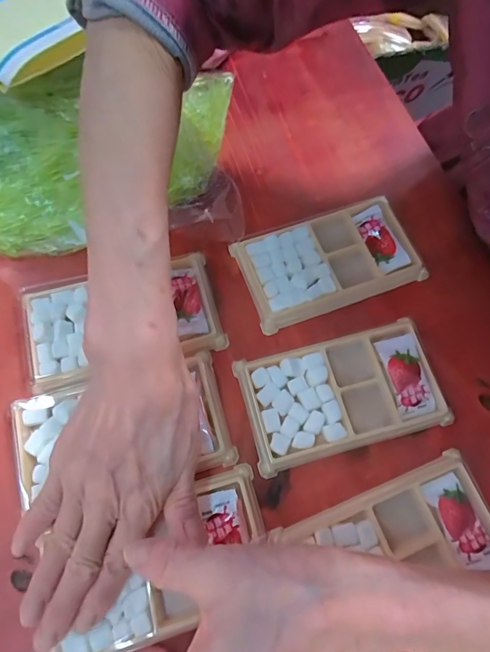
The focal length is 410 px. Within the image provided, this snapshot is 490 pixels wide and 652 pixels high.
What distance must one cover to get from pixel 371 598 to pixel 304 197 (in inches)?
11.38

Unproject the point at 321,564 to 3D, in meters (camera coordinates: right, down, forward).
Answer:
(0.033, 0.104, 0.180)

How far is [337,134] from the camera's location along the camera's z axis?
37.6 cm

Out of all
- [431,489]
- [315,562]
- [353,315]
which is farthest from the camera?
[353,315]

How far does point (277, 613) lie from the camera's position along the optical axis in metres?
0.171

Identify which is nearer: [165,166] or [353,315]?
[165,166]

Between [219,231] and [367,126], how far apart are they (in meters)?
0.182

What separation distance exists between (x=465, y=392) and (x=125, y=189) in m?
0.264

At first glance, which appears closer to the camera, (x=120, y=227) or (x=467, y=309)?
(x=120, y=227)

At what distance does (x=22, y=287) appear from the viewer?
1.004ft

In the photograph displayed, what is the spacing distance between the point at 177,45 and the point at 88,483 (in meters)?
0.240

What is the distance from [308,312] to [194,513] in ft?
0.516

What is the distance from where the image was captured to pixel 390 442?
0.284 metres

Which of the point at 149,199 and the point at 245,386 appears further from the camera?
the point at 245,386

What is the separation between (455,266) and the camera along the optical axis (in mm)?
329

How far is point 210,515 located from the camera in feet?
0.837

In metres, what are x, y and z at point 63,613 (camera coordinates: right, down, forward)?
(-0.098, 0.156, 0.224)

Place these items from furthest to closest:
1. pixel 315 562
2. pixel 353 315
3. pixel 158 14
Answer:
pixel 353 315, pixel 158 14, pixel 315 562

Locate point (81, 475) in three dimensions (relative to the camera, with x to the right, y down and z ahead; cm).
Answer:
(-9.0, 8.2, 22.8)

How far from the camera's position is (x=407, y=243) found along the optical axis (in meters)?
0.324

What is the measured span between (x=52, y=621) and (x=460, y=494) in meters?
0.249

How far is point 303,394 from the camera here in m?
0.285

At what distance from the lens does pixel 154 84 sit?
0.713 feet
